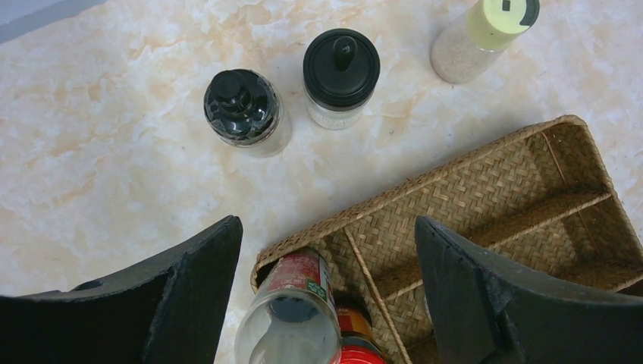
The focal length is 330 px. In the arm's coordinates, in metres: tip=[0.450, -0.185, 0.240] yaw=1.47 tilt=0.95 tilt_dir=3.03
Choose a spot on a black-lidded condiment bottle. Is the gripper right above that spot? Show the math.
Black-lidded condiment bottle: at (246, 115)
Spot straight below the gripper: (324, 214)
Offset right in the image ≈ -0.061 m
Offset up in the image ≈ 0.079 m
Image right, in the arm's axes = (cos(yaw), sin(yaw)) = (cos(1.47), sin(1.47)) = (0.101, 0.995)
Image up, in the arm's axes = (-sin(yaw), cos(yaw)) = (-0.995, 0.101)
Move = offset right * image right + offset up * image up = -0.061 * (0.101, 0.995) + 0.079 * (-0.995, 0.101) = (-0.085, -0.053) m
Goal = tip + move = (0.450, -0.185) + (-0.085, -0.053) = (0.365, -0.238) m
Distance to move = sqrt((-0.085)^2 + (-0.053)^2) = 0.100 m
Lined up (within 0.02 m)? 0.100 >= 0.02, so no
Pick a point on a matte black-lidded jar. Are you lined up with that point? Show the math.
Matte black-lidded jar: at (342, 57)
Spot straight below the gripper: (324, 214)
Offset right in the image ≈ 0.011 m
Offset up in the image ≈ 0.113 m
Image right, in the arm's axes = (cos(yaw), sin(yaw)) = (cos(1.47), sin(1.47)) = (0.101, 0.995)
Image up, in the arm's axes = (-sin(yaw), cos(yaw)) = (-0.995, 0.101)
Move = offset right * image right + offset up * image up = 0.011 * (0.101, 0.995) + 0.113 * (-0.995, 0.101) = (-0.111, 0.022) m
Goal = tip + move = (0.450, -0.185) + (-0.111, 0.022) = (0.339, -0.163) m
Distance to move = sqrt((-0.111)^2 + 0.022^2) = 0.113 m
Lined up (within 0.02 m)? 0.113 >= 0.02, so no
